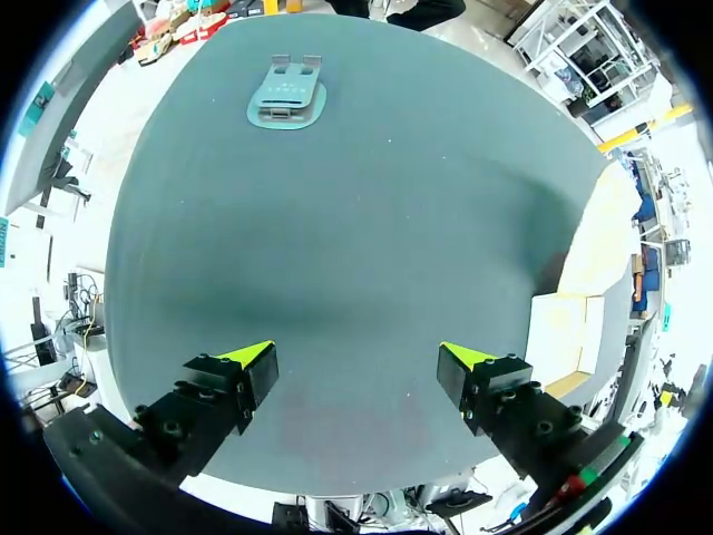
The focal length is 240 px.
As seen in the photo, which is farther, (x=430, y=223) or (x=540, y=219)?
(x=540, y=219)

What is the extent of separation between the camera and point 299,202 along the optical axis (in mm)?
197

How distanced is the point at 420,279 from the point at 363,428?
158 millimetres

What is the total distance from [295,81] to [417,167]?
0.524 ft

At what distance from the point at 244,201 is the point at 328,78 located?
176mm

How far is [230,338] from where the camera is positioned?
6.94 inches

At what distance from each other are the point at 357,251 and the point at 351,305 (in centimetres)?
4.7

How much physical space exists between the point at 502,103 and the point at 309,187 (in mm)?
345

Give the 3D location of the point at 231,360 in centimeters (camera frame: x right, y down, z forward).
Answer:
(-5.4, 4.2, 8.4)

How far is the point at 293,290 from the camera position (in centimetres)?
19.0

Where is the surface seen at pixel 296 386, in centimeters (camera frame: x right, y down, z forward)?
(-5.4, 11.0, 18.2)

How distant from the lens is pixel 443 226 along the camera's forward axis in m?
0.218

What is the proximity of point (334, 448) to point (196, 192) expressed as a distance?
28.7 cm

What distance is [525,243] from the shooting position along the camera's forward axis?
238 millimetres

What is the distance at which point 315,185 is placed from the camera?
0.657 feet

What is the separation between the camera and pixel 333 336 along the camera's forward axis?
7.56 inches

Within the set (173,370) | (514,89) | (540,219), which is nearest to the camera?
(173,370)

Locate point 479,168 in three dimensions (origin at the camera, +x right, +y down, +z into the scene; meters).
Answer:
(0.142, -0.109, 0.235)

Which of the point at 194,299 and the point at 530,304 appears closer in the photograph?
the point at 194,299

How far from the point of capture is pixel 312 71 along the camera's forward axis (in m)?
0.192

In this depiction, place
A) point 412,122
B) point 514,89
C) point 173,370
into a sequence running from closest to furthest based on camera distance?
point 173,370, point 412,122, point 514,89

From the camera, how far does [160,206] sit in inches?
6.73

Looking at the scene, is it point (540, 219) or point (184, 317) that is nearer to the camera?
point (184, 317)
